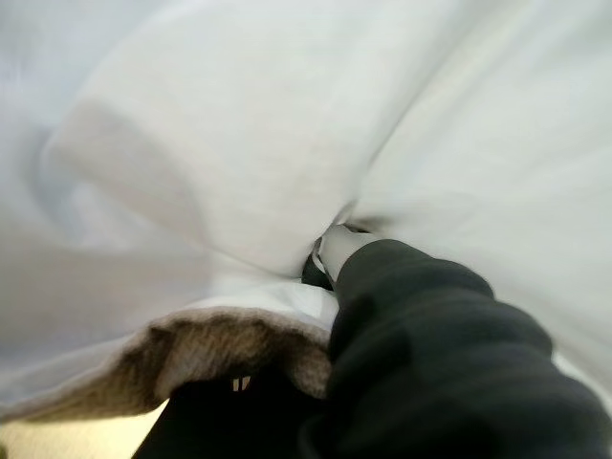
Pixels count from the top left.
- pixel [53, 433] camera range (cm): 37.7
